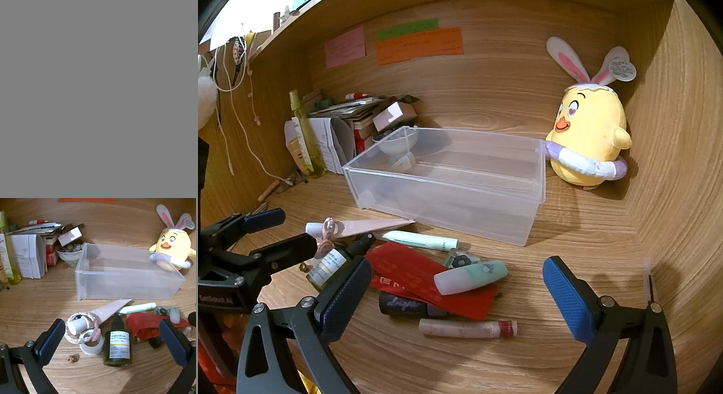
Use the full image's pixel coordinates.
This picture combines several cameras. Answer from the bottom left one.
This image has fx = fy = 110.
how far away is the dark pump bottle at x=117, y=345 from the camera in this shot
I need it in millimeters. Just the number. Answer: 141
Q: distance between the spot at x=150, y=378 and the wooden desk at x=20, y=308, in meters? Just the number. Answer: 0.297
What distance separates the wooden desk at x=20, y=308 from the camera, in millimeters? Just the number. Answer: 221
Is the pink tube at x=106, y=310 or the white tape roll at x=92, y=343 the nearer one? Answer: white tape roll
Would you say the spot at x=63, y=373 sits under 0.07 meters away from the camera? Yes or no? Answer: No.
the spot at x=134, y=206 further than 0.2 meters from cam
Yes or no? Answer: Yes.
